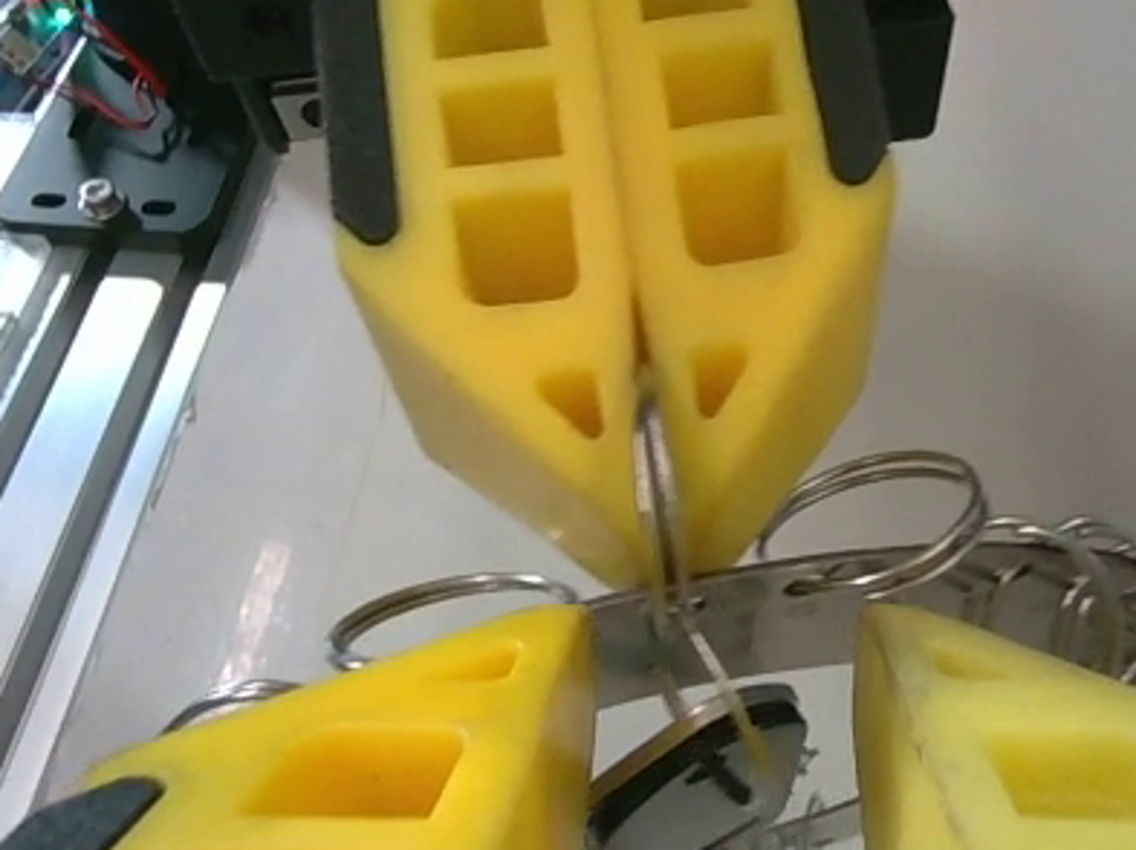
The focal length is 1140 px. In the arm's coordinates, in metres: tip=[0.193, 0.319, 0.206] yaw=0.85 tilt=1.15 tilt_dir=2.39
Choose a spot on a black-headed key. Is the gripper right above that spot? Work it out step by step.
Black-headed key: at (695, 790)
Spot straight below the gripper: (719, 696)
Gap right in the picture ≈ -0.002 m
Gap up in the picture ≈ -0.006 m
Picture right, in the arm's axes = (cos(yaw), sin(yaw)) = (cos(0.85), sin(0.85)) = (0.660, 0.751)
Picture up, in the arm's axes = (-sin(yaw), cos(yaw)) = (-0.751, 0.660)
Move = gap right × picture right + gap up × picture up = -0.002 × (0.660, 0.751) + (-0.006) × (-0.751, 0.660) = (0.003, -0.005) m
Target = tip + move = (0.193, 0.319) + (0.003, -0.005) = (0.196, 0.314) m
Distance to move = √(0.003² + (-0.005)²) = 0.006 m
Lined up (within 0.02 m)? 0.006 < 0.02, so yes
